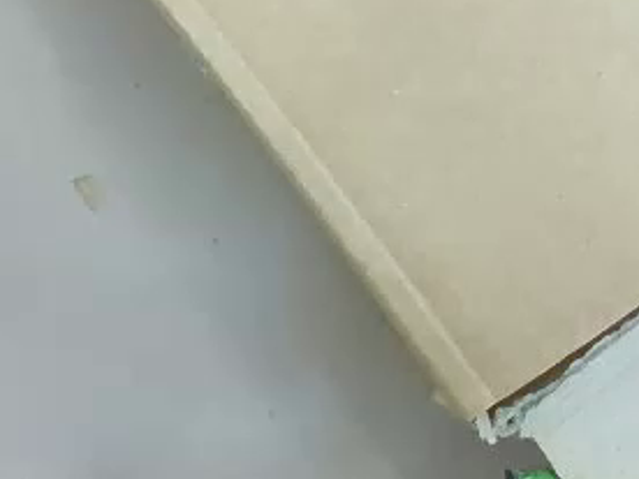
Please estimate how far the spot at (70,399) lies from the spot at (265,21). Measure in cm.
14.7 cm.
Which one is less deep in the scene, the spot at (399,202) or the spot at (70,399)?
The spot at (399,202).
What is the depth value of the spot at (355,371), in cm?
23.8 cm.
